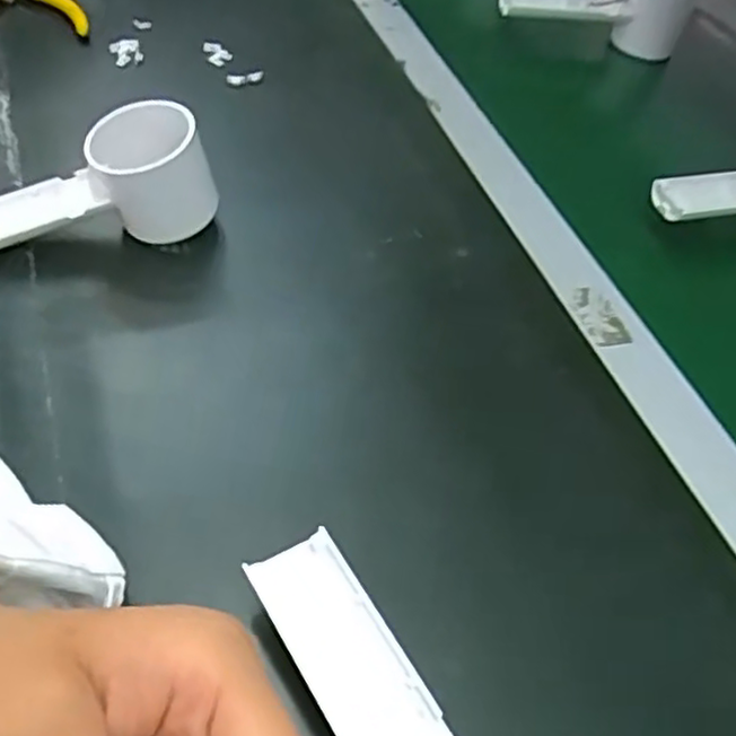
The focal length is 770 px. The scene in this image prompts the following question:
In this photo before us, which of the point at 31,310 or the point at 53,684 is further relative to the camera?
the point at 31,310

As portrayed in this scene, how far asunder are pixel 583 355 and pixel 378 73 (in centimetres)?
28.0

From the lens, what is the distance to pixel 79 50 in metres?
0.55

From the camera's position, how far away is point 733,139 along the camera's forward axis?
71.3 cm

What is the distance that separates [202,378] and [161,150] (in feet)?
0.40

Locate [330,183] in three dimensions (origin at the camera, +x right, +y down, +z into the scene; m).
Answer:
(-0.023, -0.110, 0.466)

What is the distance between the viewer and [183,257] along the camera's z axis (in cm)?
42.8

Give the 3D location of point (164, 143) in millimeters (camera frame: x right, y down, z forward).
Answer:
(-104, -114, 398)

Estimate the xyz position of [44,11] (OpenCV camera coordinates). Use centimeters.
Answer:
(-23.6, -25.9, 57.3)

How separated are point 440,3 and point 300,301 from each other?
47.8 cm

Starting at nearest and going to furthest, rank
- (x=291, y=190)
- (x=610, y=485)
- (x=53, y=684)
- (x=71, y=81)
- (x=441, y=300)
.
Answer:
(x=53, y=684), (x=610, y=485), (x=441, y=300), (x=291, y=190), (x=71, y=81)

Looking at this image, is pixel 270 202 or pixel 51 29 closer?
pixel 270 202

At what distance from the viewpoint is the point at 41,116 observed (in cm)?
51.3

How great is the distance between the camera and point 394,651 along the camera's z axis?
260mm

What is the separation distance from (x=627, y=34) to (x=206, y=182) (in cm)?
40.3

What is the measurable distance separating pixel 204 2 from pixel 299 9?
2.89 inches

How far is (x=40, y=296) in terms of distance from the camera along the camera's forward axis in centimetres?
39.3

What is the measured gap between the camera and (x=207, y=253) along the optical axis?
1.417 feet

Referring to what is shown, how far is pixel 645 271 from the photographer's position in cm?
58.6

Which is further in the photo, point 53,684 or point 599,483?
point 599,483

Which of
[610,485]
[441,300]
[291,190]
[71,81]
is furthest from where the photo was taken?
[71,81]

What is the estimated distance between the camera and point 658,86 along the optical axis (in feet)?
2.19

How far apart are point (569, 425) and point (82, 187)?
0.28 meters
